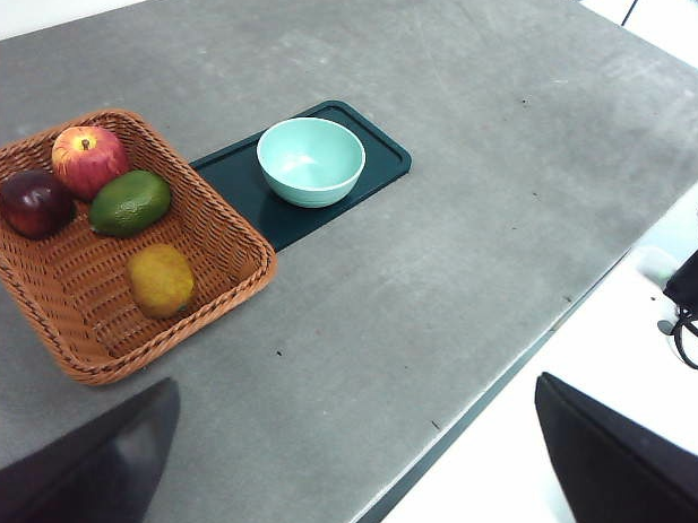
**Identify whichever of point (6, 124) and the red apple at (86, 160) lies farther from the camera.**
point (6, 124)

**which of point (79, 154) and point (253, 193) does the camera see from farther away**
point (253, 193)

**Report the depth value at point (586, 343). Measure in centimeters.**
approximately 52.9 cm

